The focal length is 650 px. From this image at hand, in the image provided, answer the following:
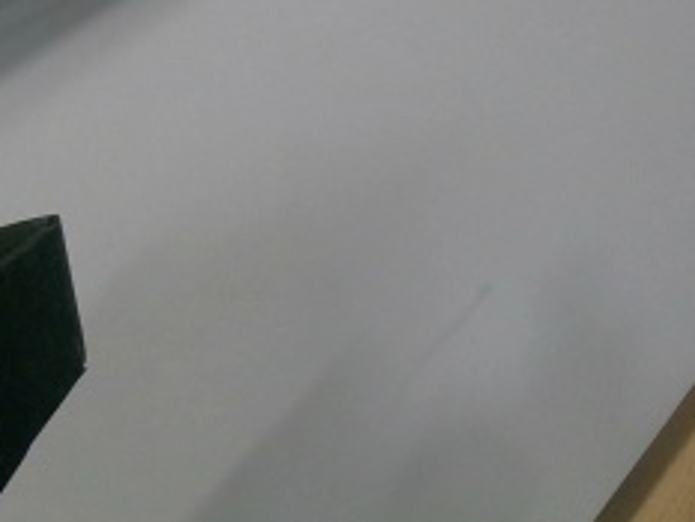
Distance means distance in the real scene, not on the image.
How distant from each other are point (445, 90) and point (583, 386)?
0.305 feet

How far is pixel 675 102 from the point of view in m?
0.175

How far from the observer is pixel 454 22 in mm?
201

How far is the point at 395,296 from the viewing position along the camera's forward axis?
151mm

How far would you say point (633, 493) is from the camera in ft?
0.414

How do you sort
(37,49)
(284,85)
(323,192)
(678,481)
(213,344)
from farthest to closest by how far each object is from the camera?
(37,49)
(284,85)
(323,192)
(213,344)
(678,481)

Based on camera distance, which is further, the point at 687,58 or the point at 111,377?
the point at 687,58

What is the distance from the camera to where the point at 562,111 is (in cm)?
17.7

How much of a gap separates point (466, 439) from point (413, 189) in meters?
0.066

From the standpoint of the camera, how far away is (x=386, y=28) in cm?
20.3

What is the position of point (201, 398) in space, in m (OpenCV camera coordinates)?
(-0.032, 0.030, 0.142)

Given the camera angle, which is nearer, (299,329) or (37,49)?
(299,329)

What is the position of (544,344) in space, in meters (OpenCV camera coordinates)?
(0.043, 0.018, 0.141)

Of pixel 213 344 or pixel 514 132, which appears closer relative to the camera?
pixel 213 344

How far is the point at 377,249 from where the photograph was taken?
0.519ft

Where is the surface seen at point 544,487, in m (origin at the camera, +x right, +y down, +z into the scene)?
(0.038, 0.044, 0.125)

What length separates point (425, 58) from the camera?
19.4cm

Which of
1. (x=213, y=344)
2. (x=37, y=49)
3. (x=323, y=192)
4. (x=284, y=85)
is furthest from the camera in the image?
(x=37, y=49)

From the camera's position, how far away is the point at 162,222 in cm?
17.0

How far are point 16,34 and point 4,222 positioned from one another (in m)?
0.083

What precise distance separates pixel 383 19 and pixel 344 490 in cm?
14.5

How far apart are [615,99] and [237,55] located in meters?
0.114

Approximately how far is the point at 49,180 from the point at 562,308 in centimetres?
14.1
